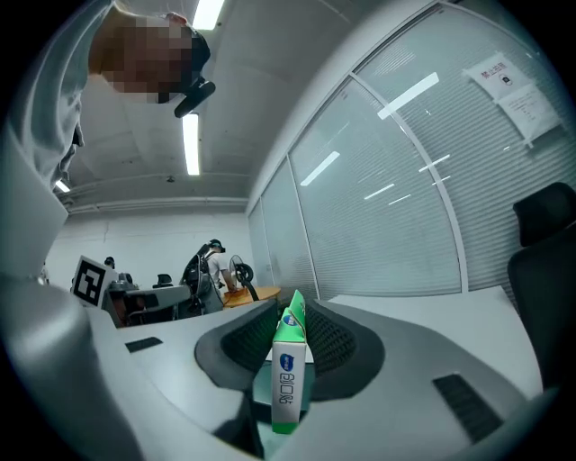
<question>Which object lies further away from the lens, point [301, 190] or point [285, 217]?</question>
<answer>It's point [285, 217].</answer>
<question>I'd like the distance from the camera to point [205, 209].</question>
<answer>Point [205, 209] sits about 346 cm away.</answer>
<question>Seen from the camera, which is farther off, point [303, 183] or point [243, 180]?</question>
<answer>That's point [243, 180].</answer>
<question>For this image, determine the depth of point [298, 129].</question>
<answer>Roughly 148 cm.</answer>
